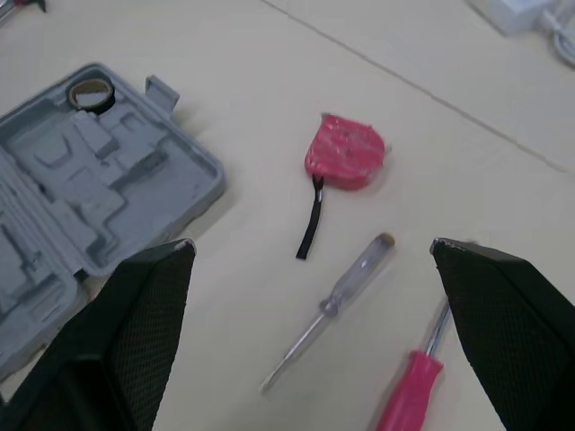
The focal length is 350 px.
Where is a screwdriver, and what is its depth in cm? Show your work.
Position in the image: (350, 285)
Edges: (259, 389), (391, 236)
Apparent span = sqrt((391 - 259)**2 + (389 - 236)**2) = 202 px
Physical span ~ 13.3 cm
Distance from the camera = focal length * physical span / apparent span = 350 * 13.3 / 202 = 23.0 cm
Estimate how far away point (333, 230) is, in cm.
25.7
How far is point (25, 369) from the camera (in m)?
0.221
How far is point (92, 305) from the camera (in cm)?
6.5
